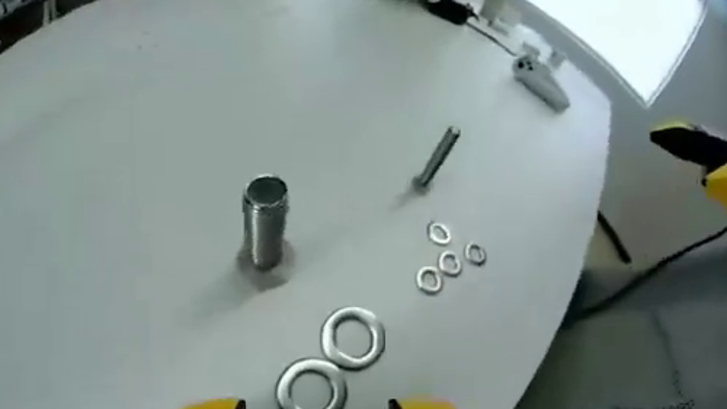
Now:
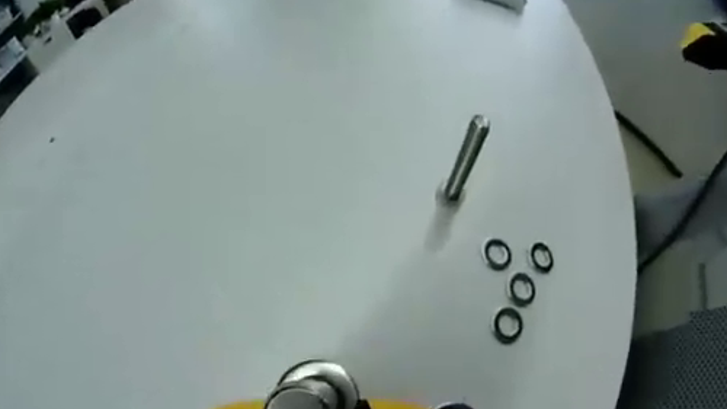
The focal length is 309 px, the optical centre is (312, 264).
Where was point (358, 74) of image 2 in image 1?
[393, 95]
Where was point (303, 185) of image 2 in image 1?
[320, 140]
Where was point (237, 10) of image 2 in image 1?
[328, 16]
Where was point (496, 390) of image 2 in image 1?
[406, 322]
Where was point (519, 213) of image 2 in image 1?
[469, 221]
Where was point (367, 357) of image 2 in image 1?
[316, 252]
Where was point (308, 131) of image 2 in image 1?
[340, 113]
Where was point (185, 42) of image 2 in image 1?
[278, 21]
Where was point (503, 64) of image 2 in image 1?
[512, 135]
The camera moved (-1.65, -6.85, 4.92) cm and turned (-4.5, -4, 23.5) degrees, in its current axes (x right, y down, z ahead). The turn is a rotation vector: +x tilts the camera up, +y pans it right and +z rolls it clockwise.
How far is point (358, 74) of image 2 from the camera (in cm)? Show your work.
Match in image 1: (393, 95)
Lens distortion: too large to triangulate
Estimated depth ~ 22.0 cm
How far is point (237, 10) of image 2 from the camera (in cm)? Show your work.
Match in image 1: (328, 16)
Lens distortion: too large to triangulate
Estimated depth ~ 32.3 cm
